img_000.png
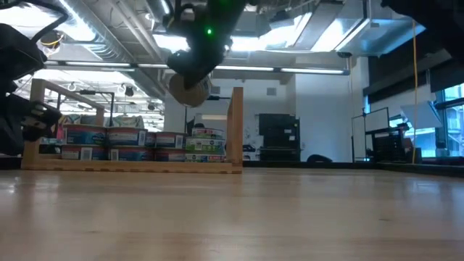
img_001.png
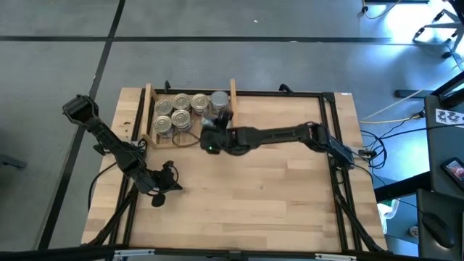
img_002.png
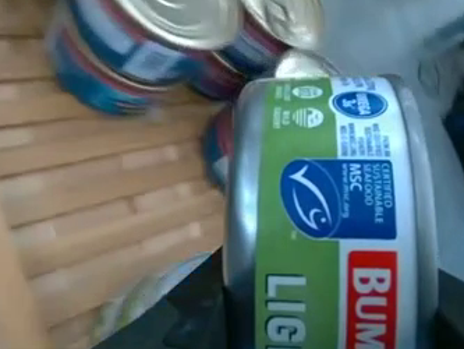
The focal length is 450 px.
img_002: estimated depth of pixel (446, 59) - 108.3 inches.
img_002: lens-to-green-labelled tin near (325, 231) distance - 2.8 inches.
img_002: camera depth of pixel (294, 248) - 2.9 inches.
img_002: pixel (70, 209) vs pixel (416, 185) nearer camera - Pixel (416, 185).
